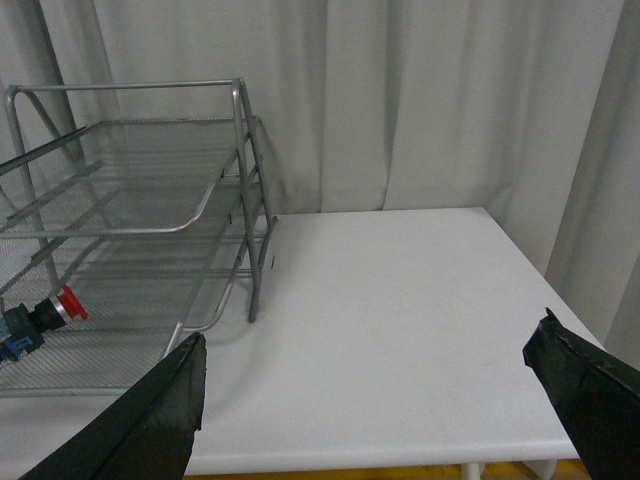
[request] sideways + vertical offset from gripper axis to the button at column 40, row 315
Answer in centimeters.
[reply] 25.7 left, 16.0 down
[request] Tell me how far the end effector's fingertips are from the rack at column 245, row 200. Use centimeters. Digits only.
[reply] 41.9
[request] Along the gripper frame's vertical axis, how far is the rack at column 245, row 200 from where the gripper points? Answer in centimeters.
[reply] 13.2 down
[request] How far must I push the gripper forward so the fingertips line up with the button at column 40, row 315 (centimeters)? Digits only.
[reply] 19.5
